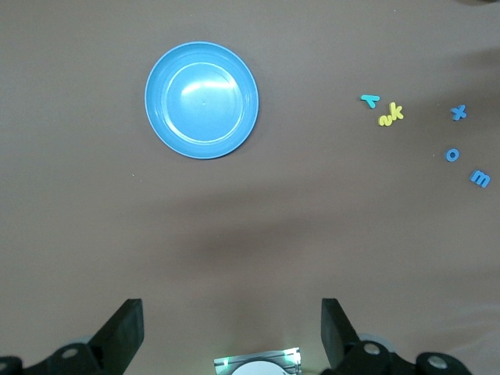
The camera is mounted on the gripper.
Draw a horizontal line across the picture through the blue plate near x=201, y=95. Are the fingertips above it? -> no
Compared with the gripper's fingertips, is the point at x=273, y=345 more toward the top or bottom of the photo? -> bottom
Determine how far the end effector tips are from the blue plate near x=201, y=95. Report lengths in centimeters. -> 44.9 cm
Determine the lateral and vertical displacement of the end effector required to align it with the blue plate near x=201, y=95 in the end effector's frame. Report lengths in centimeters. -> left by 8.1 cm / up by 19.9 cm
